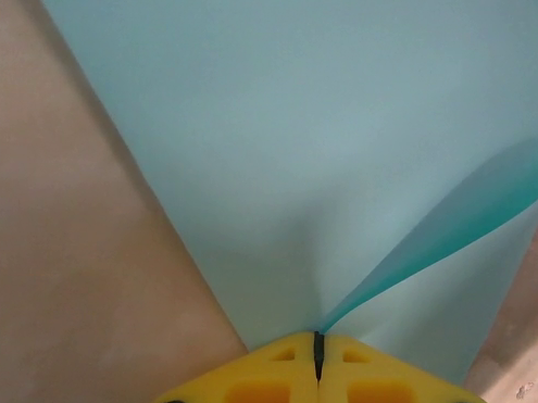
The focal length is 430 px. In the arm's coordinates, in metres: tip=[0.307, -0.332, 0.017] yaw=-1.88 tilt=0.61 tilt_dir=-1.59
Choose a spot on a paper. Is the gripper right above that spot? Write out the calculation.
Paper: pixel (336, 108)
Where the gripper would land: (313, 351)
Offset right in the image: about 0.004 m
Offset up in the image: about 0.053 m
Image right, in the arm's axes = (cos(yaw), sin(yaw)) = (cos(-1.88), sin(-1.88)) = (-0.304, -0.953)
Image up, in the arm's axes = (-sin(yaw), cos(yaw)) = (0.953, -0.304)
Move = offset right * image right + offset up * image up = 0.004 * (-0.304, -0.953) + 0.053 * (0.953, -0.304) = (0.049, -0.020) m
Target = tip + move = (0.307, -0.332) + (0.049, -0.020) = (0.356, -0.352) m
Distance to move = sqrt(0.049^2 + (-0.020)^2) = 0.053 m
Lined up (within 0.02 m)? 0.053 >= 0.02, so no
